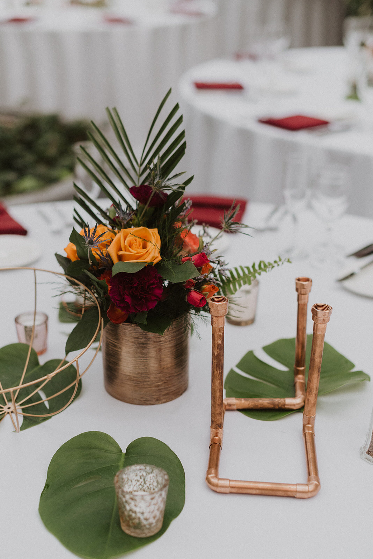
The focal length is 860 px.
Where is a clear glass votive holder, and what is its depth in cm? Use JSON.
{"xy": [141, 499], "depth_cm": 94.0}
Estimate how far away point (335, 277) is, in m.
1.602
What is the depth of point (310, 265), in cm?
165.5
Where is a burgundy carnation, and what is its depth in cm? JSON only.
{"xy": [136, 290], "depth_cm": 107.7}
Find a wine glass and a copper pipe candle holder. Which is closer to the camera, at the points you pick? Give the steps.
Wine glass: at (296, 199), depth ~ 166.3 cm
Copper pipe candle holder: at (308, 412), depth ~ 113.5 cm
Comparison: 113.5 < 166.3
Answer: copper pipe candle holder
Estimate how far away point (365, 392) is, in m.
1.243
